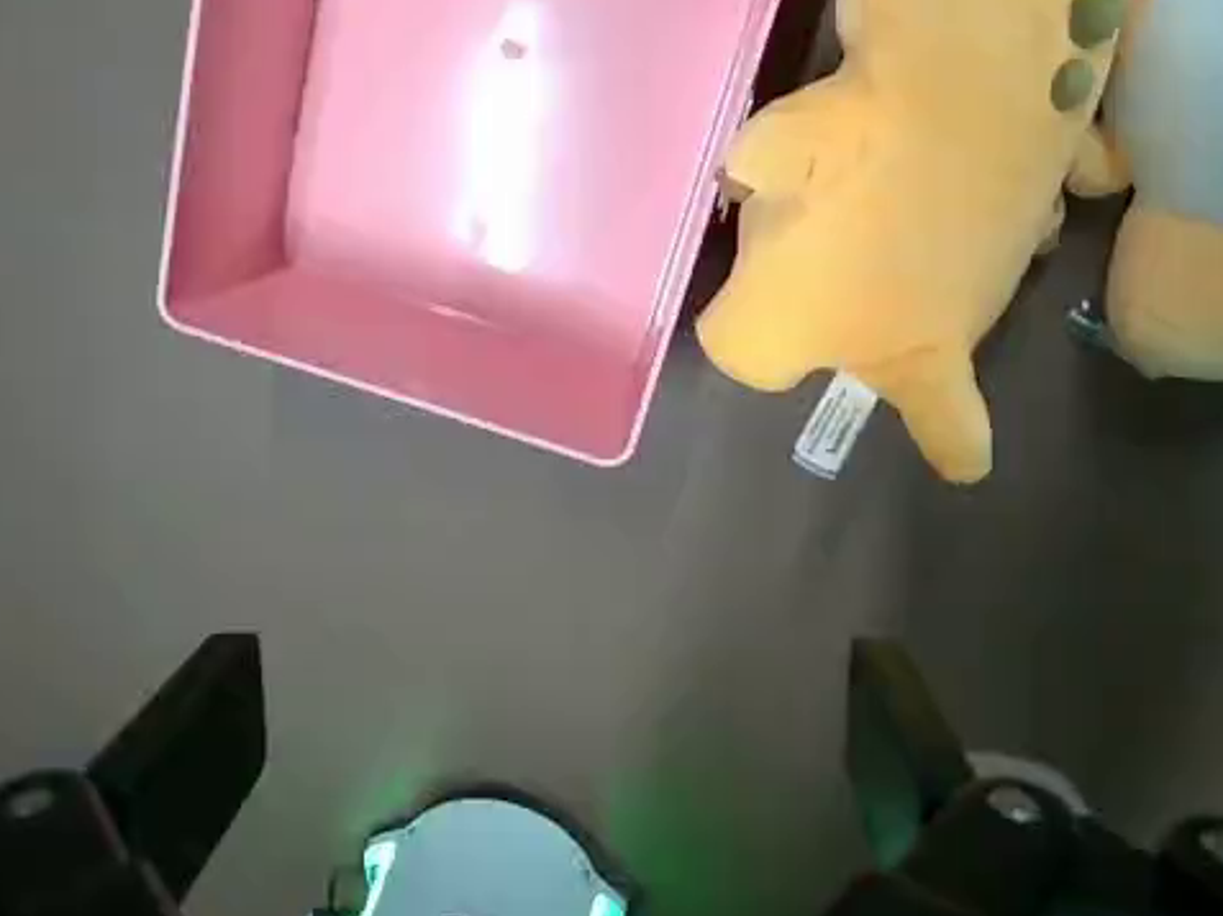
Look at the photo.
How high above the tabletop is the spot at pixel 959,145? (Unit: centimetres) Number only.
12
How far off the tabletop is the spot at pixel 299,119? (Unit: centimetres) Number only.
0
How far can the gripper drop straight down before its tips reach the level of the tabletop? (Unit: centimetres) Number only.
39
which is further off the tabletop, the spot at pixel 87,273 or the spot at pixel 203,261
spot at pixel 203,261
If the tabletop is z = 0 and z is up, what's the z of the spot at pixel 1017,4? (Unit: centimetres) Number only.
11
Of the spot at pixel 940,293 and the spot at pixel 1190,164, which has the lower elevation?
spot at pixel 1190,164
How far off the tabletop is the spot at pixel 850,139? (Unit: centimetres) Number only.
12
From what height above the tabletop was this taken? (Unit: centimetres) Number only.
52
